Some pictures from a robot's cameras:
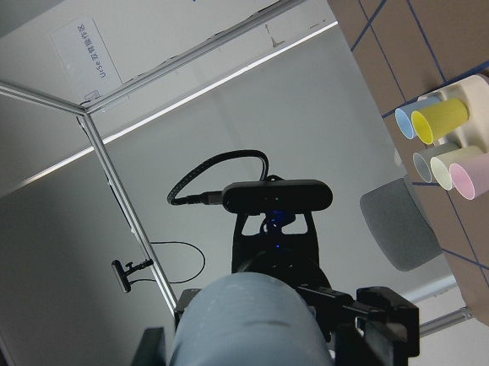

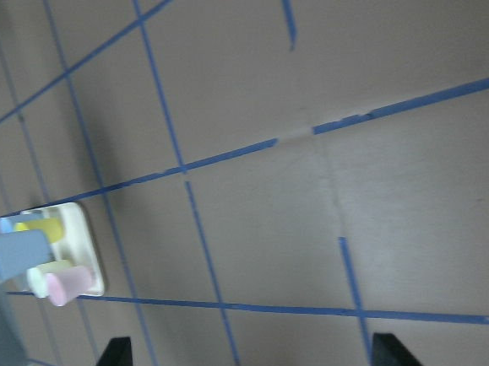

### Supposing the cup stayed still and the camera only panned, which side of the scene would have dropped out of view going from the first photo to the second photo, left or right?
left

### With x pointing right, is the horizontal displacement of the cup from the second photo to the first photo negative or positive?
positive

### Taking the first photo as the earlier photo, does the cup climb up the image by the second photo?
no

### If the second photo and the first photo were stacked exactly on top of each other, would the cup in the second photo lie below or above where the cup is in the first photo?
below

